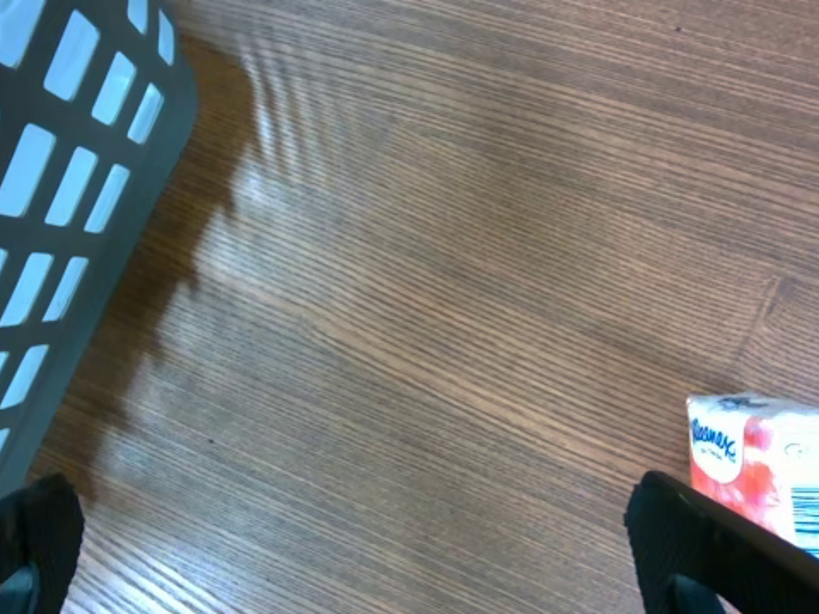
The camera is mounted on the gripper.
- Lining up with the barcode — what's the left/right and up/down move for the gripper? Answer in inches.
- 5.3 inches right and 1.9 inches down to line up with the barcode.
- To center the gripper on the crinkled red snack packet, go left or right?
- I'm going with right.
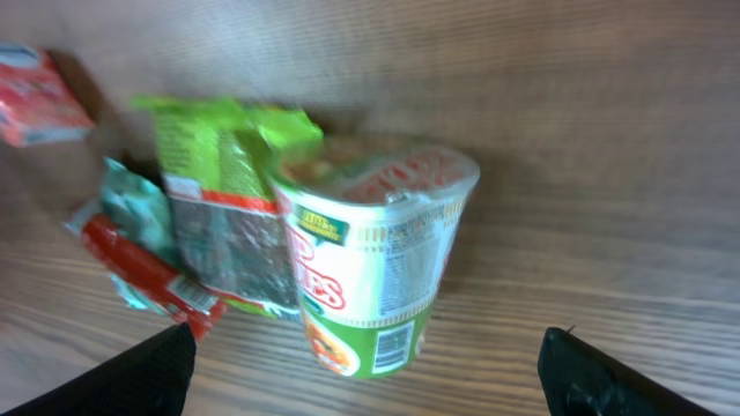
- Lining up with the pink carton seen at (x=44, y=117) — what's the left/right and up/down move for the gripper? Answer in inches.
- 9.3 inches left and 0.7 inches up to line up with the pink carton.
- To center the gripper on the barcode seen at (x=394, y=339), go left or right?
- I'm going with right.
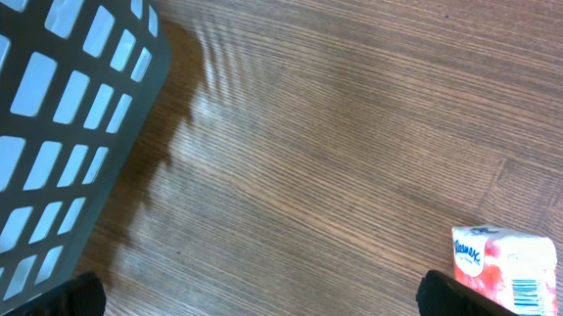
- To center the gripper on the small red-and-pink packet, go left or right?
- I'm going with right.
